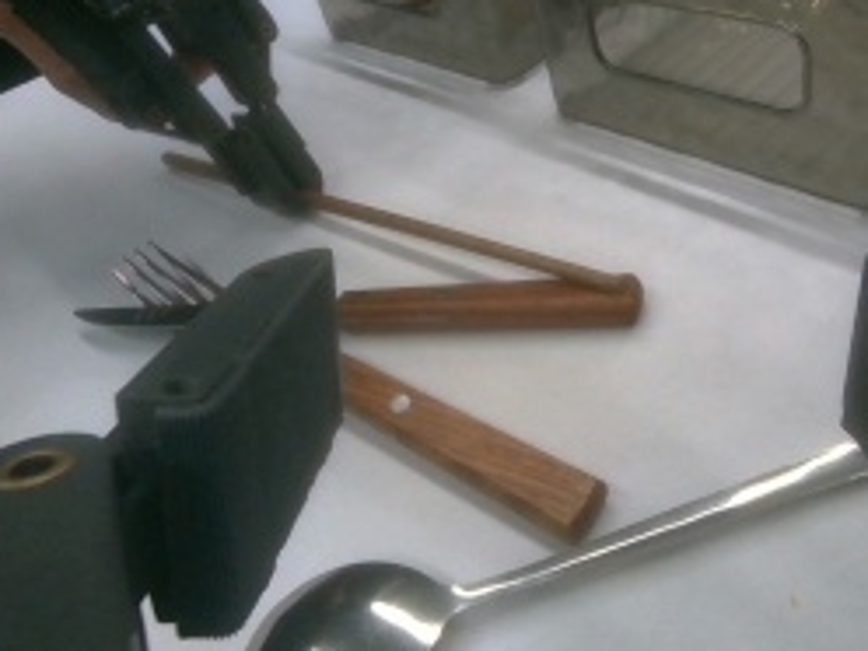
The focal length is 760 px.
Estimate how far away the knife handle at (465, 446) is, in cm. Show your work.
Actual size ≈ 1.4 cm
Opposite edges: (453, 471), (478, 421)
Size in the image = √((478 − 453)² + (471 − 421)²) = 56 px
Depth = focal length × actual size ÷ size in the image = 760 × 1.4 ÷ 56 = 19.0 cm
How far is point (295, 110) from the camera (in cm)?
38.0
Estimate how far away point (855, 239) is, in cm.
23.7
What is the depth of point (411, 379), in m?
0.233
